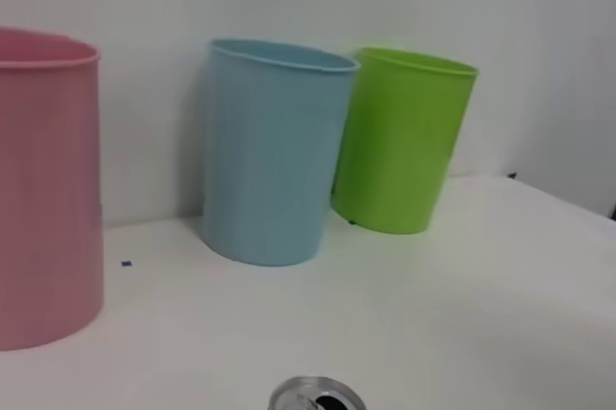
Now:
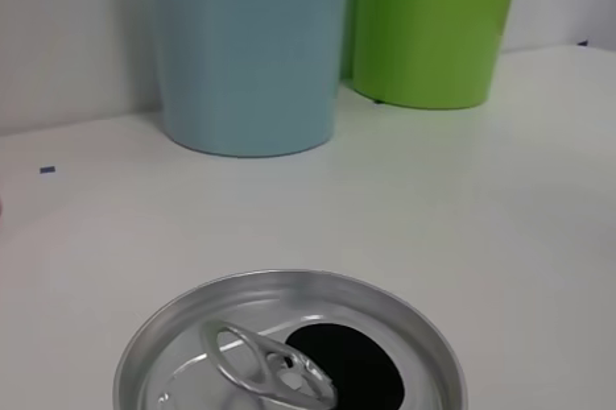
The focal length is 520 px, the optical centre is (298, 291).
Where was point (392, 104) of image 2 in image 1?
[361, 226]
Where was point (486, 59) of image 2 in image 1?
[429, 202]
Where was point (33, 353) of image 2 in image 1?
[151, 393]
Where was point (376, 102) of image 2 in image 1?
[350, 222]
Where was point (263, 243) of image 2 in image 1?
[275, 332]
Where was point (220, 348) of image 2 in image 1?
[299, 399]
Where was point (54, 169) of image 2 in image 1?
[131, 263]
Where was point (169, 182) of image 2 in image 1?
[211, 281]
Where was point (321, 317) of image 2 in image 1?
[327, 393]
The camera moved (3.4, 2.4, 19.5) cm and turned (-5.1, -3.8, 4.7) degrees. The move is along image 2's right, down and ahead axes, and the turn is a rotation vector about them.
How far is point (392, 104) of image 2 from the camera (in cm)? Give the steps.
Match in image 1: (361, 226)
Lens distortion: small
Corrected for the turn = (361, 226) rotated by (5.1, 3.8, -4.7) degrees = (390, 171)
Parallax in y = 171 − 104 = 67 px
Pixels from centre = 171 − 291 = -120 px
Depth = (focal length × move down − pixels from centre × move ahead) ÷ parallax = (520 × 2.4 − (-120) × 19.5) ÷ 67 = (1248 − (-2340)) ÷ 67 = 3588 ÷ 67 = 53.6 cm
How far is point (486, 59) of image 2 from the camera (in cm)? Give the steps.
Match in image 1: (429, 202)
Lens distortion: small
Corrected for the turn = (429, 202) rotated by (5.1, 3.8, -4.7) degrees = (459, 139)
Parallax in y = 139 − 59 = 80 px
Pixels from centre = 139 − 291 = -152 px
Depth = (focal length × move down − pixels from centre × move ahead) ÷ parallax = (520 × 2.4 − (-152) × 19.5) ÷ 80 = (1248 − (-2964)) ÷ 80 = 4212 ÷ 80 = 52.6 cm
